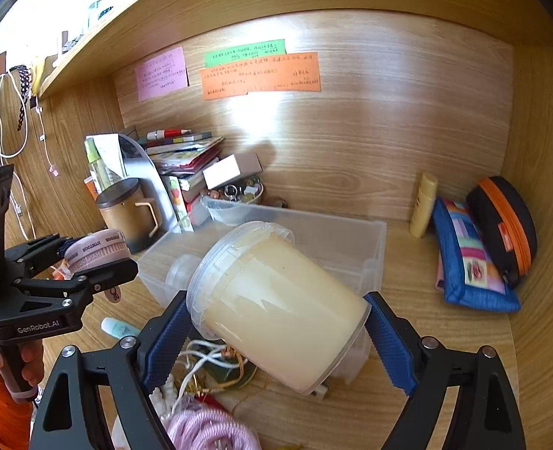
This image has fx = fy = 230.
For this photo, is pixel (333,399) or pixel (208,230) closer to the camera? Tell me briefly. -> The nearer to the camera, of pixel (333,399) and pixel (208,230), is pixel (333,399).
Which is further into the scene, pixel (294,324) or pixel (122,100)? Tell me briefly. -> Measured from the camera, the farther of pixel (294,324) and pixel (122,100) is pixel (122,100).
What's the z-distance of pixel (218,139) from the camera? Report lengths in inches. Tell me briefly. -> In this image, the depth of pixel (218,139) is roughly 15.3 inches.
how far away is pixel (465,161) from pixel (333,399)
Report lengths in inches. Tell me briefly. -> Measured in 3D, the distance from pixel (333,399) to pixel (465,161) is 14.7 inches.
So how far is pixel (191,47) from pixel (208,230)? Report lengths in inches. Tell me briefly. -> In the real scene, pixel (191,47) and pixel (208,230) are separated by 13.1 inches, point to point.
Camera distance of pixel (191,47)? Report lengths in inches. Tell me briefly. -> The range from the camera to pixel (191,47) is 12.0 inches.
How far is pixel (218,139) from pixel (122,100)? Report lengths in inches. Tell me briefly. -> The estimated distance from pixel (122,100) to pixel (218,139) is 11.8 inches.
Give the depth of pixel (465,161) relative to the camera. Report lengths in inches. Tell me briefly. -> The z-distance from the camera to pixel (465,161) is 10.5 inches.
